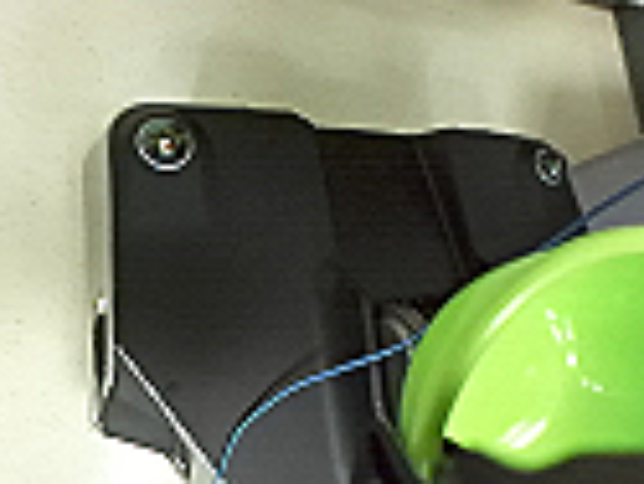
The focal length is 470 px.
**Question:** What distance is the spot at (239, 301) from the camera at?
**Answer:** Roughly 0.451 metres.

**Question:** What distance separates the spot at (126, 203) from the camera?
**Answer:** Roughly 0.446 metres.

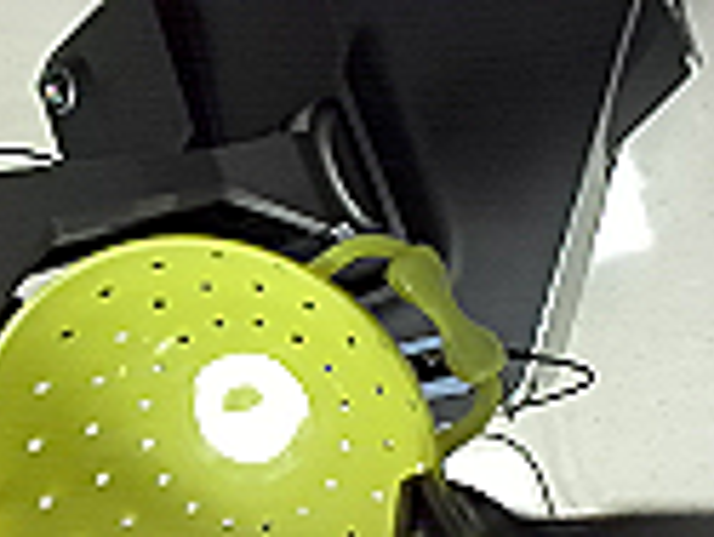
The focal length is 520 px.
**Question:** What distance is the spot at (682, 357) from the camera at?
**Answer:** Roughly 0.673 metres.

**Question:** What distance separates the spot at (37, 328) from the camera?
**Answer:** Roughly 0.141 metres.

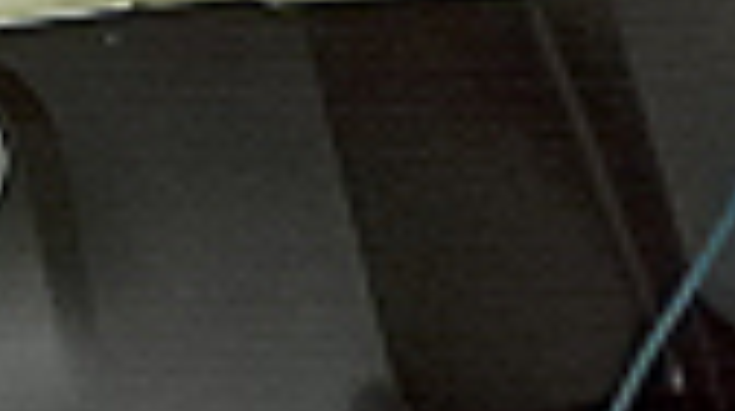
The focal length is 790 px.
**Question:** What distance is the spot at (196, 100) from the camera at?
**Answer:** Roughly 0.342 metres.

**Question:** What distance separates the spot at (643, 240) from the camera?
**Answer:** Roughly 0.479 metres.

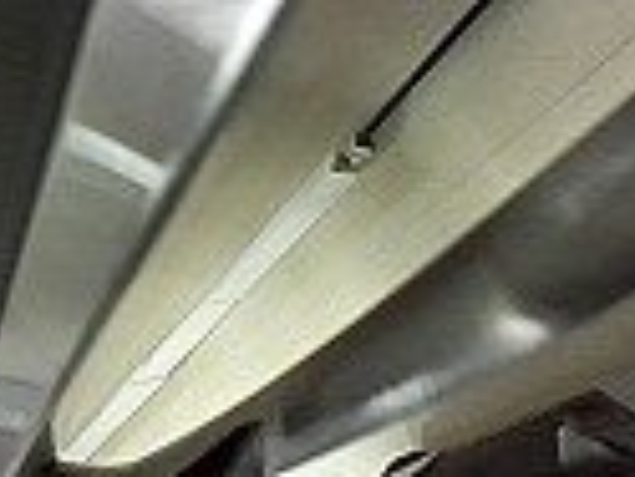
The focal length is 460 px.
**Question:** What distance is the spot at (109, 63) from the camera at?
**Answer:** Roughly 0.123 metres.

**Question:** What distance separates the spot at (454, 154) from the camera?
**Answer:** Roughly 0.770 metres.

